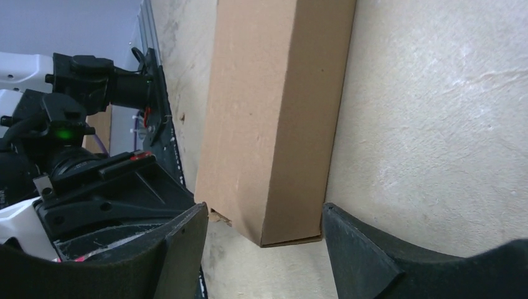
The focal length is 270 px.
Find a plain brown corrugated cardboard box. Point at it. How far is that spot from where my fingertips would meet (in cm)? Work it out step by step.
Where the fingertips would meet: at (265, 201), depth ≈ 14.8 cm
Plain brown corrugated cardboard box: at (282, 38), depth ≈ 14.3 cm
Ahead = object depth - fingertip depth = 14.3 - 14.8 = -0.5 cm
Right of the fingertips ≈ 0.9 cm
Down from the fingertips ≈ -8.7 cm
Total distance = √(ahead² + right² + down²) = √((-0.5)² + 0.9² + (-8.7)²) = 8.8 cm
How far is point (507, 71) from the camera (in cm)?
10.9
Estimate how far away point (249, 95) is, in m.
0.163
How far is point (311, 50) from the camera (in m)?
0.149
